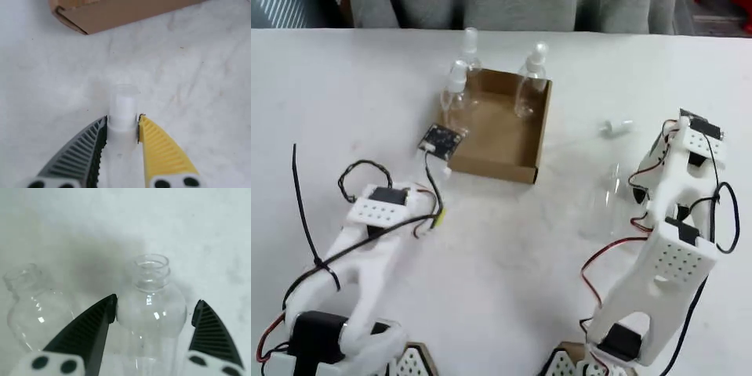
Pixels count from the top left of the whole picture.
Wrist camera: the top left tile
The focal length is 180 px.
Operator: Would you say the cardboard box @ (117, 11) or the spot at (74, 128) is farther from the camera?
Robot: My answer is the spot at (74, 128).
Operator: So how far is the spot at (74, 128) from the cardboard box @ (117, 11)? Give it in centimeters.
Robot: I get 11.4 cm.
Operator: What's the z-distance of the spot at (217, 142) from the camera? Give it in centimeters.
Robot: Maybe 15.9 cm.
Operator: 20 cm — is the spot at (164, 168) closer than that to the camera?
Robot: Yes.
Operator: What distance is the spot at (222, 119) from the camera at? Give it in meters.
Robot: Depth: 0.161 m.
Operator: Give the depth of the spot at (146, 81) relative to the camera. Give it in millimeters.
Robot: Roughly 168 mm.
